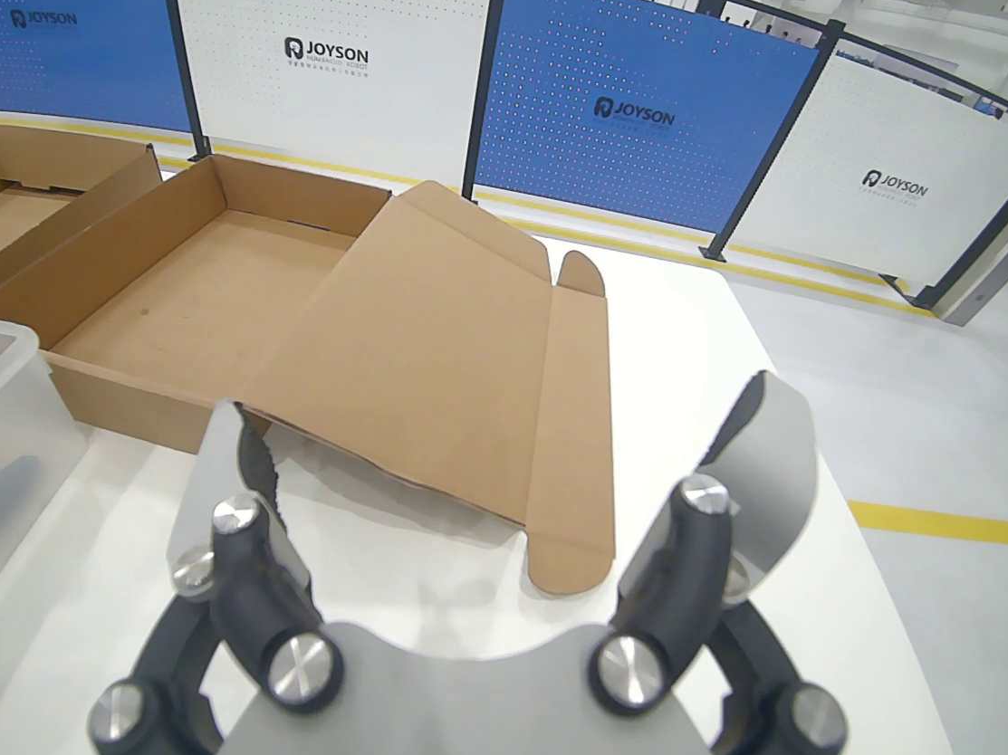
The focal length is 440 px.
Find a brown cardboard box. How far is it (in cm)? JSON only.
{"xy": [408, 328], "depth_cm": 35.1}
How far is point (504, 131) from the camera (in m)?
2.18
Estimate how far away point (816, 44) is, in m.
1.78
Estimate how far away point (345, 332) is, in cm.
31.9
